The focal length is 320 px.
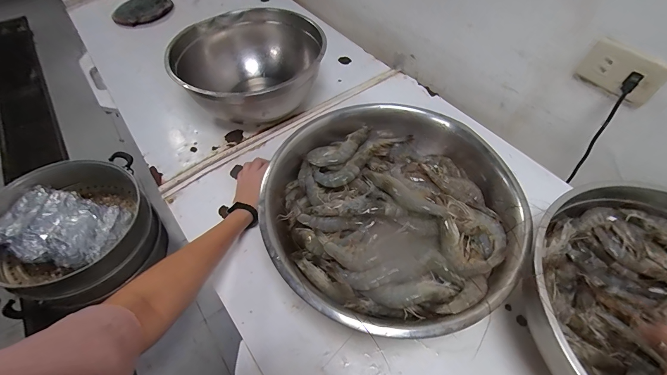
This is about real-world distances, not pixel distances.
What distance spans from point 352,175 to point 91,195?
1521 millimetres

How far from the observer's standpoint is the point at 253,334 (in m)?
0.488

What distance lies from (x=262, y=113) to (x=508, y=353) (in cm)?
59.9

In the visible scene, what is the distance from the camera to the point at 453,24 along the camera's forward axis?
2.629 ft

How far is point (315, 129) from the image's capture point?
0.539m

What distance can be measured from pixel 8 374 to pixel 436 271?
39.5cm

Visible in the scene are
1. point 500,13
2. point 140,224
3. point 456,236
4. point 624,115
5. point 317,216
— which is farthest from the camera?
point 140,224

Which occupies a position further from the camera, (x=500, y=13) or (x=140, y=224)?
(x=140, y=224)

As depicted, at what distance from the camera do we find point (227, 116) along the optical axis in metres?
0.704

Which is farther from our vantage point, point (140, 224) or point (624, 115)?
point (140, 224)

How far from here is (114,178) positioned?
4.652ft

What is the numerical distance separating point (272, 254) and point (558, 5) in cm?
69.3

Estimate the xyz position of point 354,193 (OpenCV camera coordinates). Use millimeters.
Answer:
(31, 9, 472)

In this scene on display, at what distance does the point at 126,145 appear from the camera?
7.332 ft

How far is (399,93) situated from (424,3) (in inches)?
10.98

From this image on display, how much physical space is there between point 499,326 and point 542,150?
17.01 inches

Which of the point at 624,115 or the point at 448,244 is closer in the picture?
the point at 448,244

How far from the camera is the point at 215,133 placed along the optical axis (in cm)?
73.6

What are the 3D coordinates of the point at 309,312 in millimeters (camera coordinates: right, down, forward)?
(-38, 194, 493)

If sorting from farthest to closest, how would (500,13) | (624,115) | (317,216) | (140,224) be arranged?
(140,224), (500,13), (624,115), (317,216)

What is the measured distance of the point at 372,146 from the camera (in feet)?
1.767

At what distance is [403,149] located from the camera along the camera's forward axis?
58.0cm

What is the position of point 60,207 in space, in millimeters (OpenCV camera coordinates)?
(-1126, 82, 1319)
